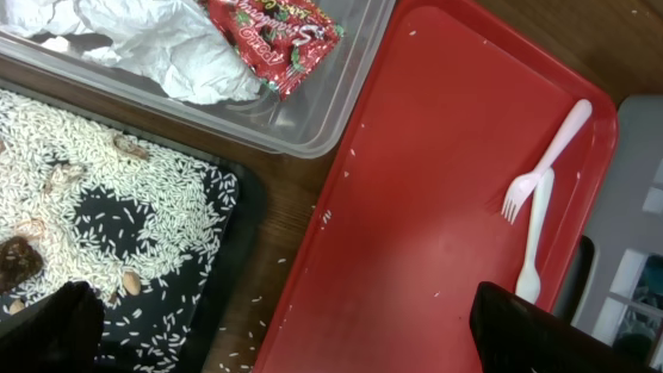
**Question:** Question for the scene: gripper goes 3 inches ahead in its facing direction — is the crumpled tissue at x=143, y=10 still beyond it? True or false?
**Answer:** true

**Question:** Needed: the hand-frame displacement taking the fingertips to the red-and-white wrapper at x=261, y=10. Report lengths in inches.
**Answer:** 0.6 left; 2.1 up; 7.1 forward

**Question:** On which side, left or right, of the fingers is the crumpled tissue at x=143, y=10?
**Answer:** left

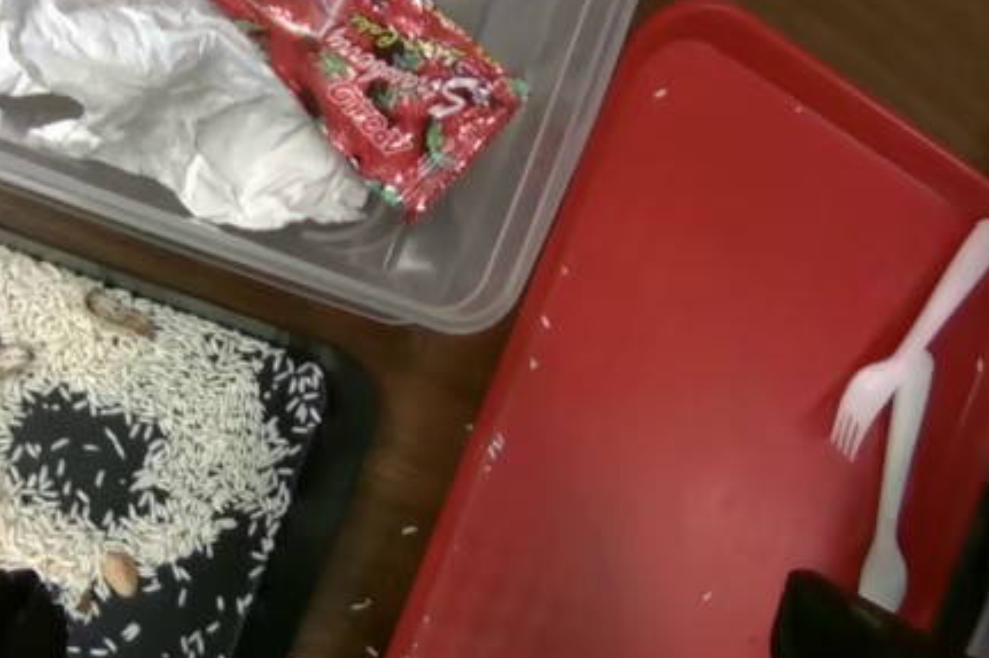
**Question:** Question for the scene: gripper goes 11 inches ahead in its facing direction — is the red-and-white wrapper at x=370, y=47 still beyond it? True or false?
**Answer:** false

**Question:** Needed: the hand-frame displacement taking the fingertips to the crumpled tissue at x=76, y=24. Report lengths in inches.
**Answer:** 3.9 left; 2.4 up; 6.3 forward

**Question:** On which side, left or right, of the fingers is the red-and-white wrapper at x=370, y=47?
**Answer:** left

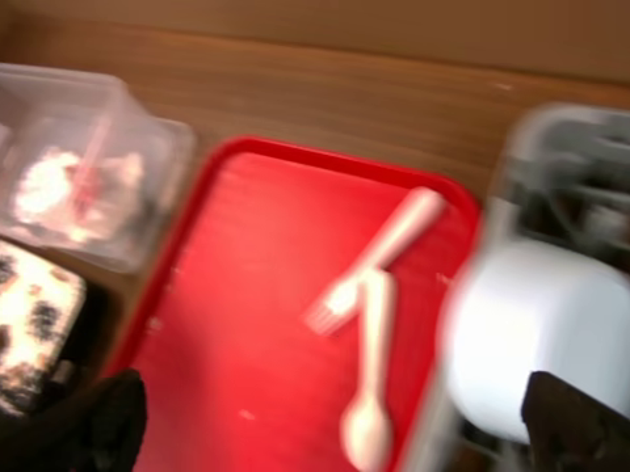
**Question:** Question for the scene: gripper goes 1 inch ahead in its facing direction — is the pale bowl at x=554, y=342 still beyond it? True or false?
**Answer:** true

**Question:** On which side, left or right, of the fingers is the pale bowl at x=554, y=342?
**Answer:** right

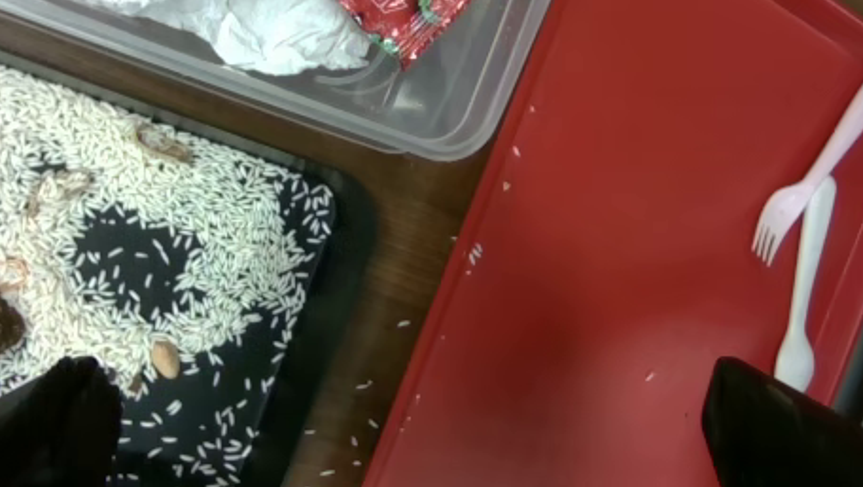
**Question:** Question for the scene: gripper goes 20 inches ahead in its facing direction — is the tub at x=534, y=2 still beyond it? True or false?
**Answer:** false

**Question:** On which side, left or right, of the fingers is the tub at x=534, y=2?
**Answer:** right

